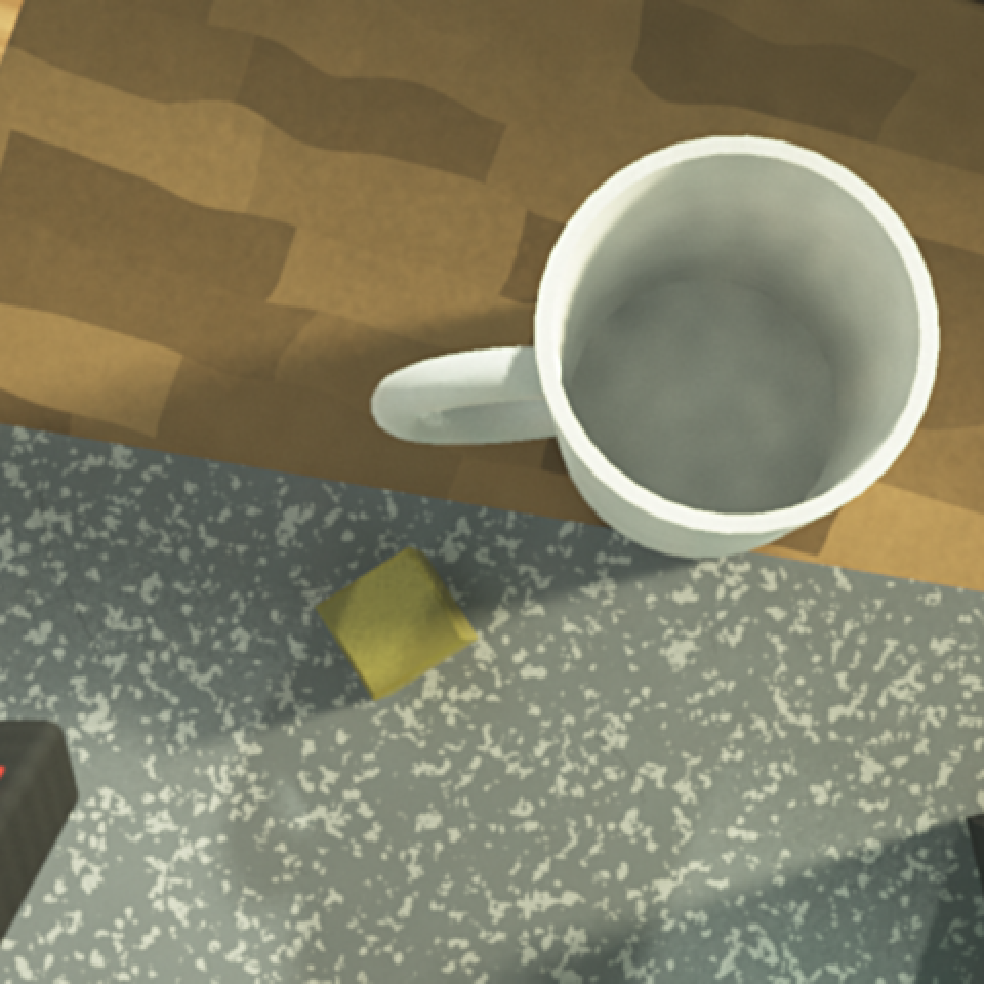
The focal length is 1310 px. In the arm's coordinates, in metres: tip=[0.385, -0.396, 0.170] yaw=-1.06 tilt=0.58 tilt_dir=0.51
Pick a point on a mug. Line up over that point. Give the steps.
Mug: pixel (706, 349)
Going straight down, the gripper lands at: (627, 670)
Error right in the image ≈ 0.019 m
Error up in the image ≈ 0.080 m
Image right, in the arm's axes = (cos(yaw), sin(yaw)) = (cos(-1.06), sin(-1.06)) = (0.489, -0.872)
Image up, in the arm's axes = (-sin(yaw), cos(yaw)) = (0.872, 0.489)
Move = error right · image right + error up · image up = 0.019 · (0.489, -0.872) + 0.080 · (0.872, 0.489) = (0.079, 0.023) m
Target = tip + move = (0.385, -0.396) + (0.079, 0.023) = (0.464, -0.373) m
Length of the move = √(0.079² + 0.023²) = 0.082 m
Already lined up (within 0.02 m)? 0.082 ≥ 0.02, so no
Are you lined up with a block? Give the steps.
Block: pixel (396, 622)
Going straight down, the gripper lands at: (627, 670)
Error right in the image ≈ -0.053 m
Error up in the image ≈ 0.012 m
Image right, in the arm's axes = (cos(yaw), sin(yaw)) = (cos(-1.06), sin(-1.06)) = (0.489, -0.872)
Image up, in the arm's axes = (-sin(yaw), cos(yaw)) = (0.872, 0.489)
Move = error right · image right + error up · image up = -0.053 · (0.489, -0.872) + 0.012 · (0.872, 0.489) = (-0.015, 0.052) m
Target = tip + move = (0.385, -0.396) + (-0.015, 0.052) = (0.370, -0.344) m
Length of the move = √((-0.015)² + 0.052²) = 0.054 m
Lined up (within 0.02 m)? 0.054 ≥ 0.02, so no
